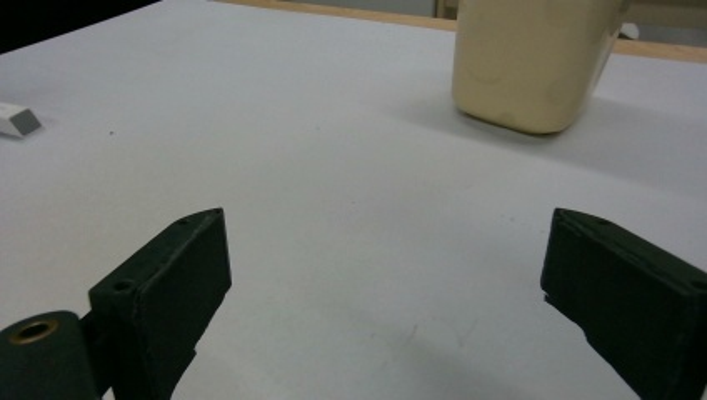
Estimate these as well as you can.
How much distance separates the camera from point (357, 332) (centimetres)? No need to be exact. Tell me briefly.
Answer: Estimated at 15 cm.
How far does the camera sit from point (641, 120) (centimetres)? No need to be exact. Tell me briefly.
Answer: Estimated at 24 cm.
Depth to point (99, 254), please. Report lengths in centimetres. No need to be exact. Tell me briefly.
Answer: Roughly 19 cm.
Tell me how far into the scene point (536, 52) sits, measured from the camera. Report lengths in centimetres. No need to be exact. Tell me briefly.
Answer: About 20 cm.
